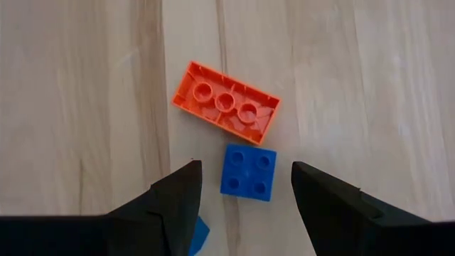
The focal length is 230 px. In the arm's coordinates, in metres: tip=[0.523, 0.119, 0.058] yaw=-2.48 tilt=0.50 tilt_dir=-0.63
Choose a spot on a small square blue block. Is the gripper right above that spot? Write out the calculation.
Small square blue block: at (248, 171)
Going straight down, the gripper lands at: (255, 165)
Error right in the picture ~ -0.004 m
Error up in the picture ~ -0.003 m
Picture right, in the arm's axes = (cos(yaw), sin(yaw)) = (cos(-2.48), sin(-2.48)) = (-0.789, -0.614)
Picture up, in the arm's axes = (-sin(yaw), cos(yaw)) = (0.614, -0.789)
Move = error right * picture right + error up * picture up = -0.004 * (-0.789, -0.614) + (-0.003) * (0.614, -0.789) = (0.001, 0.005) m
Goal = tip + move = (0.523, 0.119) + (0.001, 0.005) = (0.524, 0.124) m
Length of the move = sqrt(0.001**2 + 0.005**2) = 0.005 m
Lined up (within 0.02 m)? 0.005 < 0.02, so yes
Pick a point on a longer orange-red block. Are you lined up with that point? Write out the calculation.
Longer orange-red block: at (225, 102)
Going straight down, the gripper lands at: (255, 165)
Error right in the picture ~ -0.019 m
Error up in the picture ~ 0.041 m
Picture right, in the arm's axes = (cos(yaw), sin(yaw)) = (cos(-2.48), sin(-2.48)) = (-0.789, -0.614)
Picture up, in the arm's axes = (-sin(yaw), cos(yaw)) = (0.614, -0.789)
Move = error right * picture right + error up * picture up = -0.019 * (-0.789, -0.614) + 0.041 * (0.614, -0.789) = (0.040, -0.021) m
Goal = tip + move = (0.523, 0.119) + (0.040, -0.021) = (0.563, 0.098) m
Length of the move = sqrt(0.040**2 + (-0.021)**2) = 0.045 m
Lined up (within 0.02 m)? 0.045 >= 0.02, so no
